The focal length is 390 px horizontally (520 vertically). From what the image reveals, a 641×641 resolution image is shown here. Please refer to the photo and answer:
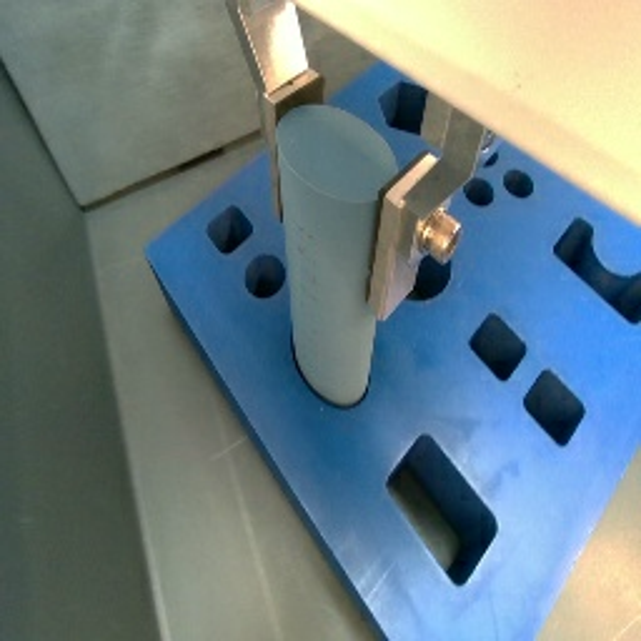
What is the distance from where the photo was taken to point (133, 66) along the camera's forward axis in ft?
0.953

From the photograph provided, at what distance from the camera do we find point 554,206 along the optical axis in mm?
233

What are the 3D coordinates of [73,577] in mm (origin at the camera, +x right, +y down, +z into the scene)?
(-102, 81, 166)

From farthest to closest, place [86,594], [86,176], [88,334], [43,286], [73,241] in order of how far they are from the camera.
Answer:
1. [86,176]
2. [73,241]
3. [88,334]
4. [43,286]
5. [86,594]

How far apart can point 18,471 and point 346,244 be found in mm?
154

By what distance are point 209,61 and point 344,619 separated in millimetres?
304

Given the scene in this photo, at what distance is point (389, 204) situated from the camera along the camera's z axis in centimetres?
10.7

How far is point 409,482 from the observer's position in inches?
8.67

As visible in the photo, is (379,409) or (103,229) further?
(103,229)

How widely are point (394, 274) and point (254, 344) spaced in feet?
0.320

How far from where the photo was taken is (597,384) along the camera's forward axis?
19.0 cm

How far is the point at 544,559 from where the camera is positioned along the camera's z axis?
16.1 cm

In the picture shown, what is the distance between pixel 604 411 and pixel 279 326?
0.526ft

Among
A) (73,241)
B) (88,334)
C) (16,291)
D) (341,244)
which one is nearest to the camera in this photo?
(341,244)

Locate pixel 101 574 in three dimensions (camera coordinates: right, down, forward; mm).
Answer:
(-98, 87, 180)

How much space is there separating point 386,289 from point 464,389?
8.8 cm

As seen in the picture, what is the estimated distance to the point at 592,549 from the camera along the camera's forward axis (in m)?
0.207

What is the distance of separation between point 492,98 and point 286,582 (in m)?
0.192

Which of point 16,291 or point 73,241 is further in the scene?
point 73,241

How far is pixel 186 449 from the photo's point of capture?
23.0 cm

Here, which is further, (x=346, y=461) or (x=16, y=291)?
(x=16, y=291)

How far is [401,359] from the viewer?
7.73 inches

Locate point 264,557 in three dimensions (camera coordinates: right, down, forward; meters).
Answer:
(-0.026, 0.093, 0.207)
